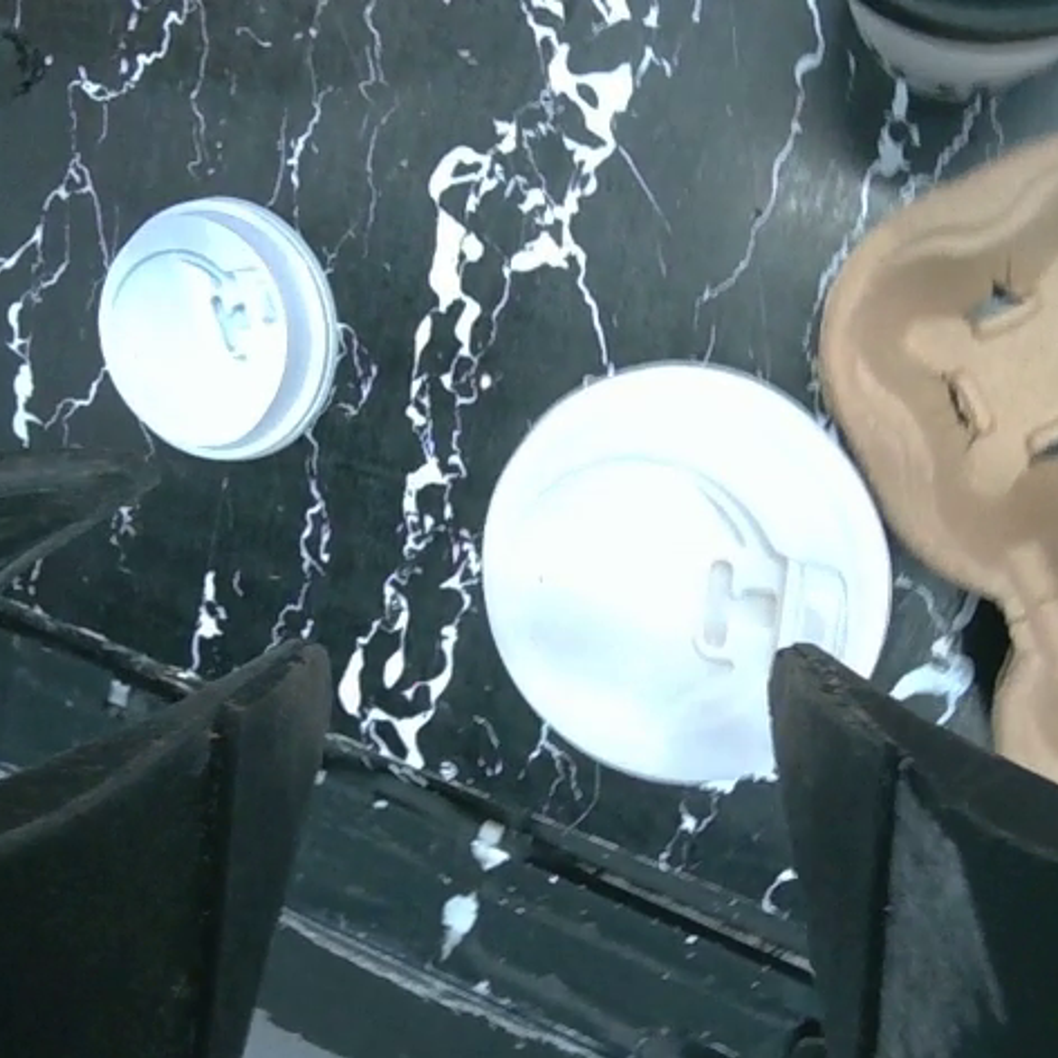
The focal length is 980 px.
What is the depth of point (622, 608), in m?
0.20
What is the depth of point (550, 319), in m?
0.32
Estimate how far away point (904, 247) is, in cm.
24.3
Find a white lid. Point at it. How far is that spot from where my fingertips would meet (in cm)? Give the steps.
Where the fingertips would meet: pixel (542, 663), depth ≈ 14.9 cm
White lid: pixel (684, 572), depth ≈ 19.9 cm
Ahead = object depth − fingertip depth = 19.9 − 14.9 = 5.0 cm
Right of the fingertips ≈ 2.6 cm
Down from the fingertips ≈ -1.3 cm
Straight-line distance = √(ahead² + right² + down²) = √(5.0² + 2.6² + (-1.3)²) = 5.8 cm
